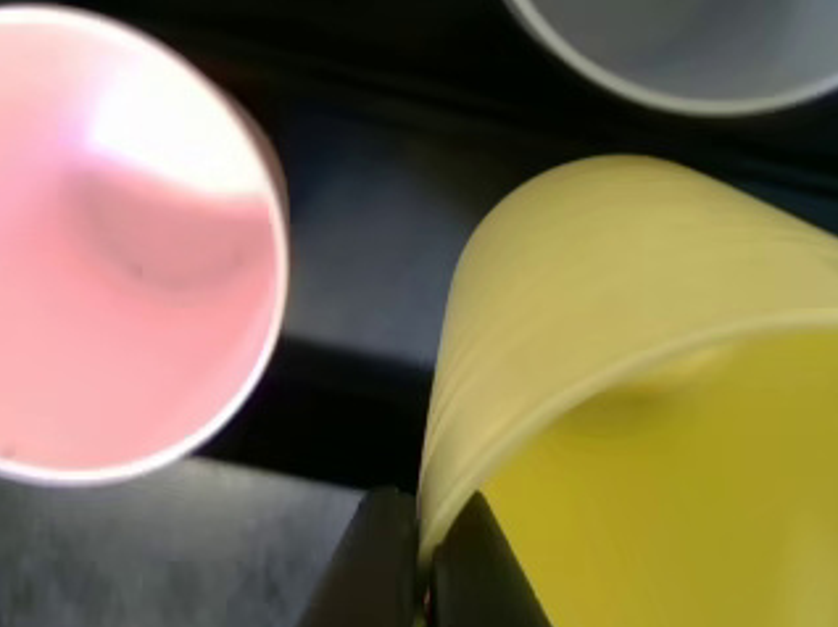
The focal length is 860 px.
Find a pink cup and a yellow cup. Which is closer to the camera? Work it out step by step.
Pink cup: at (54, 241), depth ≈ 20.1 cm
Yellow cup: at (836, 499), depth ≈ 12.6 cm
Compare the depths: 12.6 < 20.1
Closer: yellow cup
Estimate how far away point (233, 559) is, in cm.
24.0
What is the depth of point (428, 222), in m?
0.224
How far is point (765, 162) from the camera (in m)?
0.218
